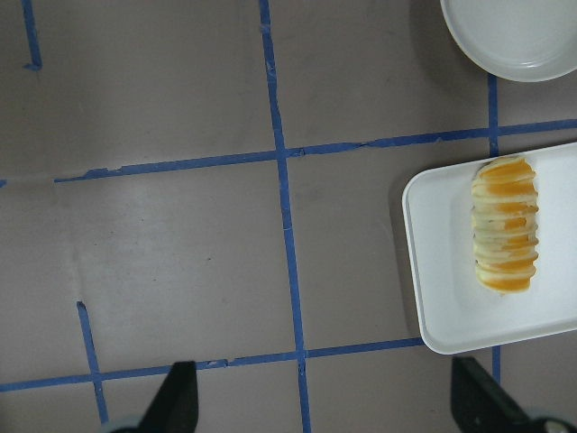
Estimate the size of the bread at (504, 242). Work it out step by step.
Real size ≈ 14.8 cm
Edges: (504, 157), (504, 292)
Apparent size = 292 − 157 = 135 px
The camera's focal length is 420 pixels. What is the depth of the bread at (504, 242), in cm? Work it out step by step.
Depth = focal length × real size ÷ apparent size = 420 × 14.8 ÷ 135 = 46.0 cm
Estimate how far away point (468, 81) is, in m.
0.456
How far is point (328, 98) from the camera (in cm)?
45.4
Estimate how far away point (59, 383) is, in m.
0.497
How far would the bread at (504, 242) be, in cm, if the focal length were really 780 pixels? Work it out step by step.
Depth = focal length × real size ÷ apparent size = 780 × 14.8 ÷ 135 = 85.5 cm
